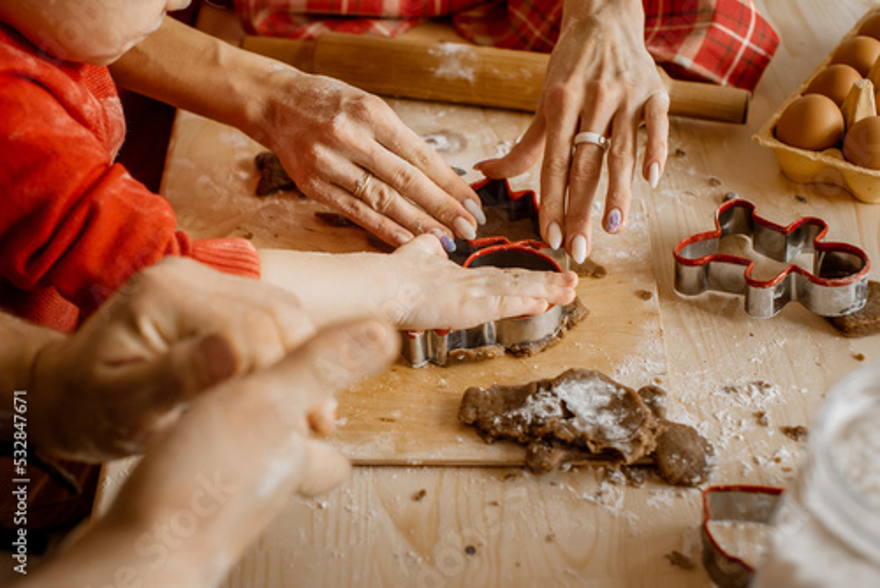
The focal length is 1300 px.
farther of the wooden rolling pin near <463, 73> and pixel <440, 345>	The wooden rolling pin near <463, 73>.
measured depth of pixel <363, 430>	75 cm.
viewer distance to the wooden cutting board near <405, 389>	77 cm.
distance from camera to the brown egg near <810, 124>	86 cm.
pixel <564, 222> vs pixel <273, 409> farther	Pixel <564, 222>.
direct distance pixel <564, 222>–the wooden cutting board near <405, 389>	16 cm.
